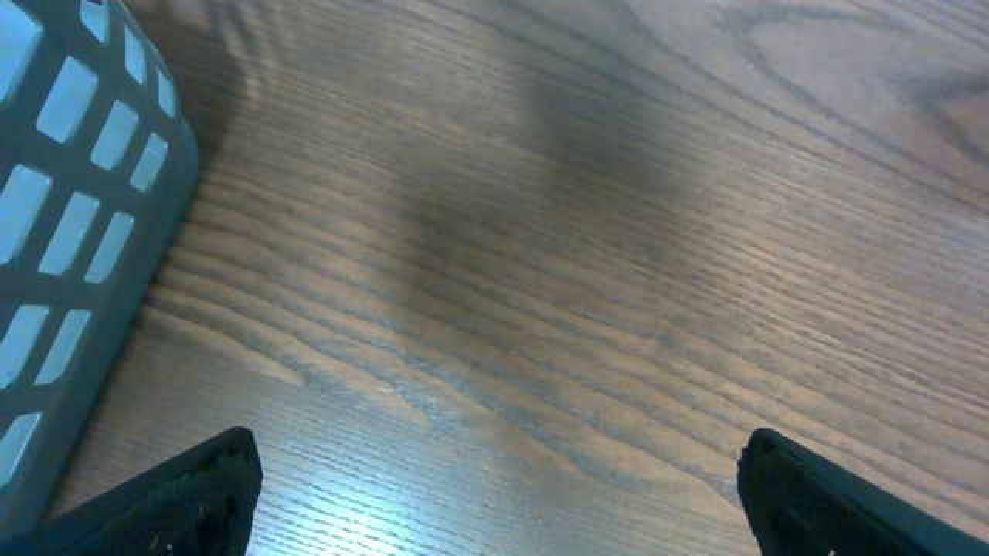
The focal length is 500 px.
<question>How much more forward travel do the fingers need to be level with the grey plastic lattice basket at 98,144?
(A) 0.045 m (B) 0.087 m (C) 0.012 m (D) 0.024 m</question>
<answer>(B) 0.087 m</answer>
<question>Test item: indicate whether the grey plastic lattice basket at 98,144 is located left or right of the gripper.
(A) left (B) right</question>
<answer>(A) left</answer>
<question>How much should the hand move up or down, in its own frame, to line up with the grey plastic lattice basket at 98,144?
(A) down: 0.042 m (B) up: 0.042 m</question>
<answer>(B) up: 0.042 m</answer>
